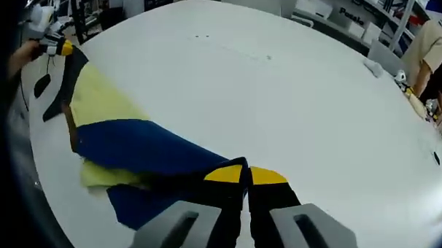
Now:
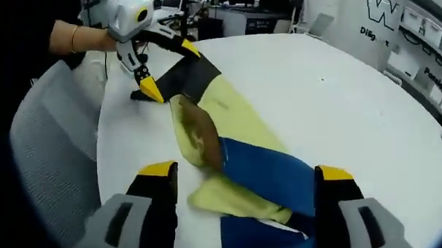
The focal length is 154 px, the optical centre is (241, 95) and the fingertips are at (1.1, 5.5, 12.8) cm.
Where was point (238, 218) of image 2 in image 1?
[116, 187]
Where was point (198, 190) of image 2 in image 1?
[81, 171]
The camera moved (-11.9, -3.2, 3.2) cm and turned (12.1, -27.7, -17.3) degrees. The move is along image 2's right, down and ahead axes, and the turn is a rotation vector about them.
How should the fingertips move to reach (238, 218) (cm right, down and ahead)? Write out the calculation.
Match in image 1: (116, 187)
Lens distortion: too large to triangulate
Depth ≈ 13.4 cm
Right of the camera ≈ -0.3 cm
Down from the camera ≈ 13.9 cm
From the fingertips = (right, down, depth) - fingertips = (-0.3, 13.9, 13.4) - (1.1, 5.5, 12.8) = (-1.4, 8.4, 0.6) cm
Between the fingers? no
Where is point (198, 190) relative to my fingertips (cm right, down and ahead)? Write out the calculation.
Match in image 1: (81, 171)
Lens distortion: too large to triangulate
Depth ≈ 14.1 cm
Right of the camera ≈ -4.8 cm
Down from the camera ≈ 10.3 cm
From the fingertips = (right, down, depth) - fingertips = (-4.8, 10.3, 14.1) - (1.1, 5.5, 12.8) = (-5.9, 4.8, 1.3) cm
Between the fingers? no
